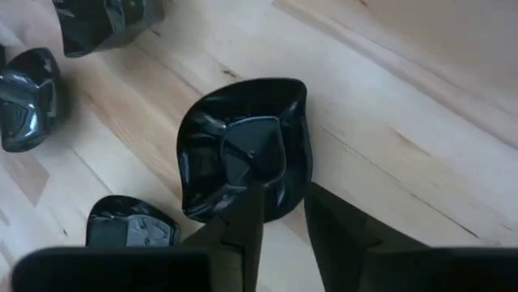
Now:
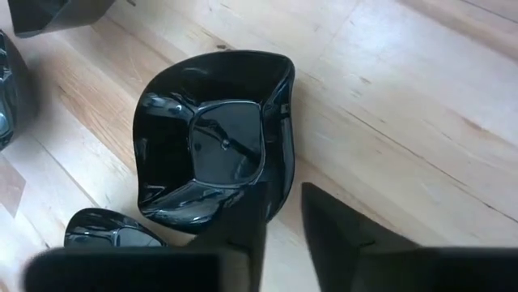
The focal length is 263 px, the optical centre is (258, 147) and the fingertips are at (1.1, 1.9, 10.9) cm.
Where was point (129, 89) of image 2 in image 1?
[150, 101]
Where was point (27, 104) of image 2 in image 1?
[61, 109]
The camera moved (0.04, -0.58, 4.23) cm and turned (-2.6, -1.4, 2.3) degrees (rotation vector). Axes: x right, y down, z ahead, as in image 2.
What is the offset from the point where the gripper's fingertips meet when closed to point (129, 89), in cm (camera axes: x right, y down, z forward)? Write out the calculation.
Same point in image 1: (150, 101)
Lens distortion: small
Corrected for the turn = (150, 101) rotated by (2.6, 1.4, -2.3) degrees = (155, 93)
Shift in x = 155 - 129 = 26 px
Pixels from centre = 155 - 258 = -103 px
Depth = (focal length * move right - pixels from centre * move ahead) / shift = (263 * 0.04 - (-103) * 4.23) / 26 = (10.52 - (-435.69)) / 26 = 446.21 / 26 = 17.2 cm
Right of the camera = (x - centre x) * depth / focal length = (129 - 258) * 17.2 / 263 = -8.4 cm
Down from the camera = (y - centre y) * depth / focal length = (89 - 147) * 17.2 / 263 = -3.8 cm
From the fingertips = (right, down, depth) - fingertips = (-8.4, -3.8, 17.2) - (1.1, 1.9, 10.9) = (-9.5, -5.7, 6.3) cm
Between the fingers? no
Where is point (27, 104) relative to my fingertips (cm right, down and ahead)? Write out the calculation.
Same point in image 1: (61, 109)
Lens distortion: small
Corrected for the turn = (61, 109) rotated by (2.6, 1.4, -2.3) degrees = (68, 105)
Shift in x = 68 - 27 = 41 px
Pixels from centre = 68 - 258 = -190 px
Depth = (focal length * move right - pixels from centre * move ahead) / shift = (263 * 0.04 - (-190) * 4.23) / 41 = (10.52 - (-803.7)) / 41 = 814.22 / 41 = 19.9 cm
Right of the camera ~ -17.7 cm
Down from the camera ~ -3.3 cm
From the fingertips = (right, down, depth) - fingertips = (-17.7, -3.3, 19.9) - (1.1, 1.9, 10.9) = (-18.8, -5.2, 9.0) cm
Between the fingers? no
